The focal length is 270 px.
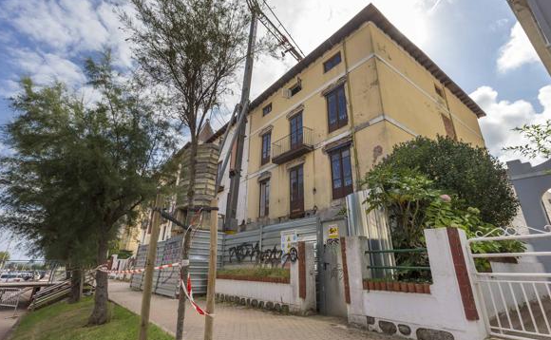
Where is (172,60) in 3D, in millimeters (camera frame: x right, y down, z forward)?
(-1818, -1937, 4692)

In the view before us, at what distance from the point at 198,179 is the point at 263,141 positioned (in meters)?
5.51

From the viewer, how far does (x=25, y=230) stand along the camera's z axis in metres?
9.92

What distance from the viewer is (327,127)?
1463 cm

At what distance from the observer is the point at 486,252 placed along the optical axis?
5.79 metres

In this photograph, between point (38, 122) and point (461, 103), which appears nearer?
point (38, 122)

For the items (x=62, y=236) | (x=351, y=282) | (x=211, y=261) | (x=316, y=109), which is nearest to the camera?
(x=211, y=261)

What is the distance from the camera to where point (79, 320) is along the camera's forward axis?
7976 mm

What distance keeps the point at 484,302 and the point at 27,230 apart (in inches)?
546

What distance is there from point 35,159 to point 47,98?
177cm

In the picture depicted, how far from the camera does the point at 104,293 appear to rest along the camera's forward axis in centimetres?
732

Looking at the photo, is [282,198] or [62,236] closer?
[62,236]

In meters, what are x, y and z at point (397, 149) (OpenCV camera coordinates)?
(4.51, -0.76, 10.05)

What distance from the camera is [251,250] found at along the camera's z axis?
10.8 m

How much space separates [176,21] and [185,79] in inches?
37.0

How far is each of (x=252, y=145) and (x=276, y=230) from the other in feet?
36.9

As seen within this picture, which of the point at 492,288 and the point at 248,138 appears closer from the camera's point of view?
the point at 492,288

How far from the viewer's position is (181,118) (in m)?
5.27

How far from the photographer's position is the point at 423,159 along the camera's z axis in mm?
9164

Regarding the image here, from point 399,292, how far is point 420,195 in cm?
200

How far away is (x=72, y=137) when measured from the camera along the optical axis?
709cm

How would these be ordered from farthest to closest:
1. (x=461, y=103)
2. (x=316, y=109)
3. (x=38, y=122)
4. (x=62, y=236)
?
(x=461, y=103)
(x=316, y=109)
(x=62, y=236)
(x=38, y=122)

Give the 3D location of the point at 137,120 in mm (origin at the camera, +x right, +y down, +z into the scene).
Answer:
(-4144, -1499, 7992)
